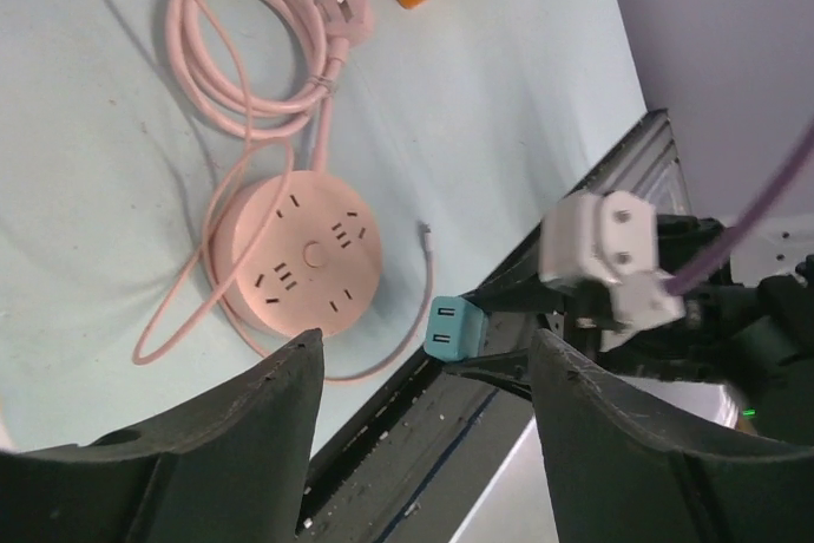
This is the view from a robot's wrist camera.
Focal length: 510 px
Query: how much do we shift the wrist sideways to center the fingers on the teal plug cube
I need it in centimeters. Use a full sentence.
Result: The side-to-side move that centers the gripper on the teal plug cube is 1.9 cm to the right.
Query: Distance the end effector must still advance to come level with the teal plug cube in centimeters? Use a full sentence.
Result: Along where the gripper points, the separation between its tips and the teal plug cube is 11.1 cm.
